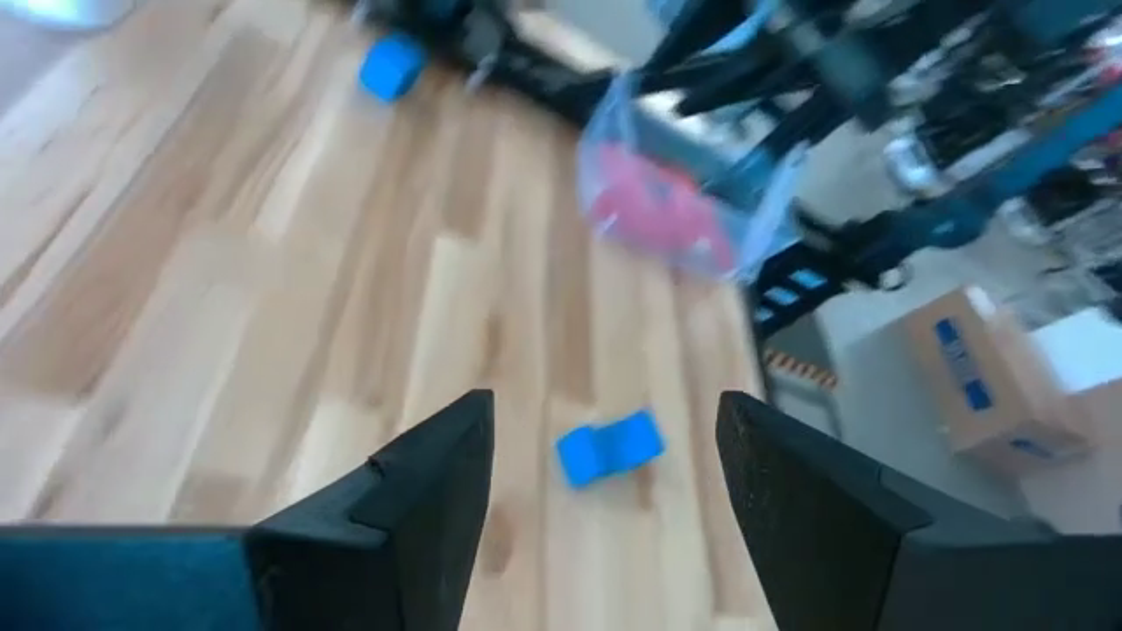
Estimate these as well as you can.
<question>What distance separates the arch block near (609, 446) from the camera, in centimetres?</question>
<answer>Maybe 35.6 centimetres.</answer>
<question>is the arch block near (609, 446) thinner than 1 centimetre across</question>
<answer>no</answer>
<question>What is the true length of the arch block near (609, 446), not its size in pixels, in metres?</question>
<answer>Maybe 0.066 metres.</answer>
